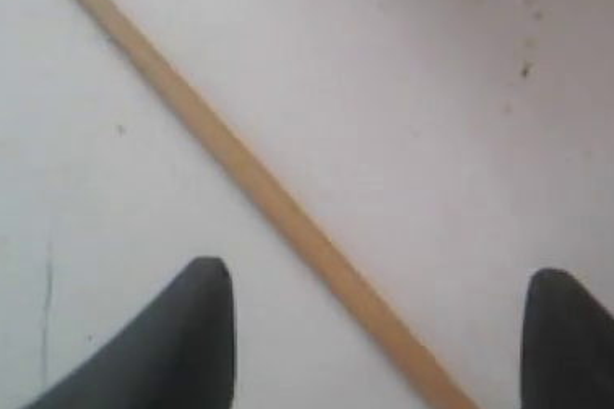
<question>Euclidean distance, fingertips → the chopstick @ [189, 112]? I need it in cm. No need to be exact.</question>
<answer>10 cm</answer>
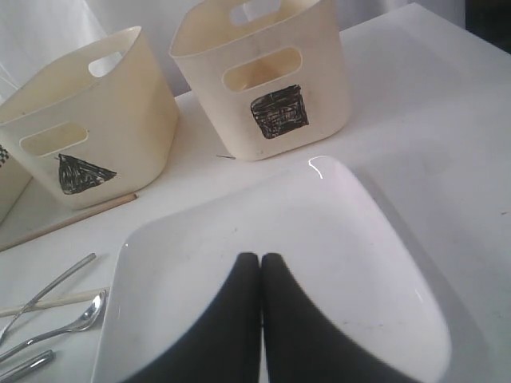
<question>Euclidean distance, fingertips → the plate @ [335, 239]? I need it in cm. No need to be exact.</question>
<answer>22 cm</answer>
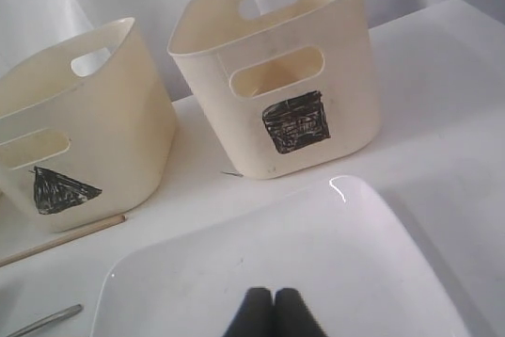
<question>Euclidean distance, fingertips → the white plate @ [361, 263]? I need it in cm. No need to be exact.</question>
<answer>23 cm</answer>
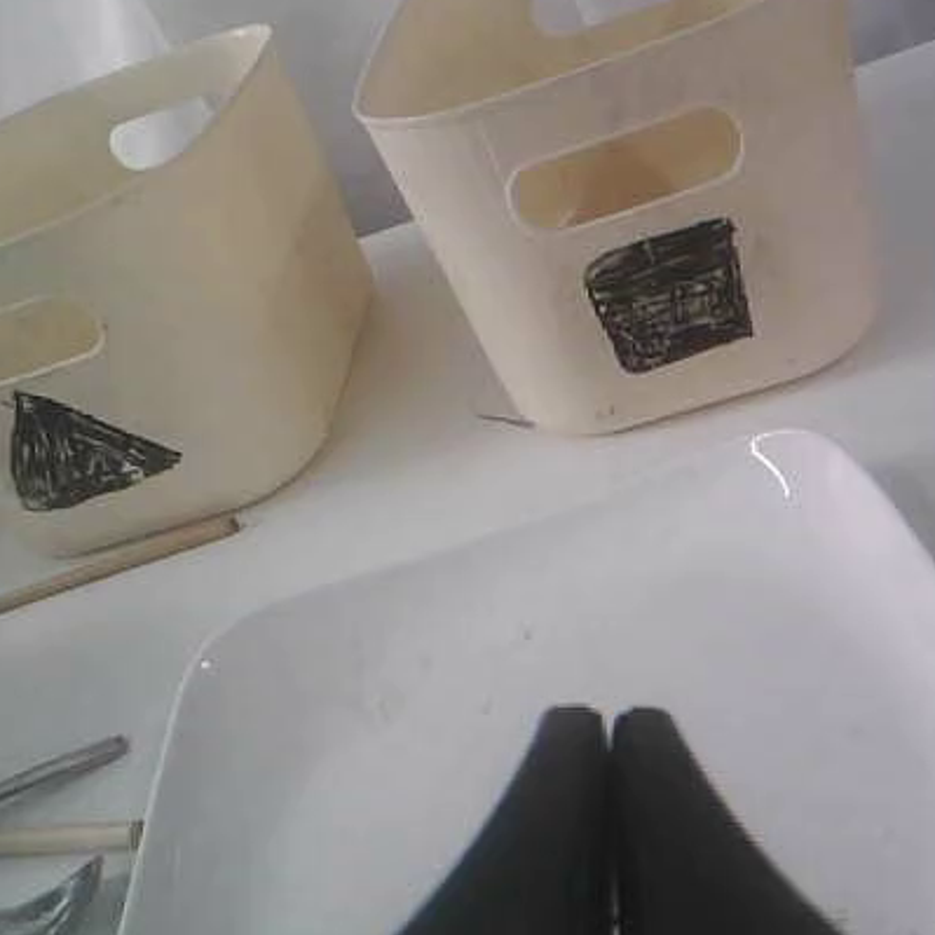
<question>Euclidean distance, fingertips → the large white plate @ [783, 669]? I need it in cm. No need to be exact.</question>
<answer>23 cm</answer>
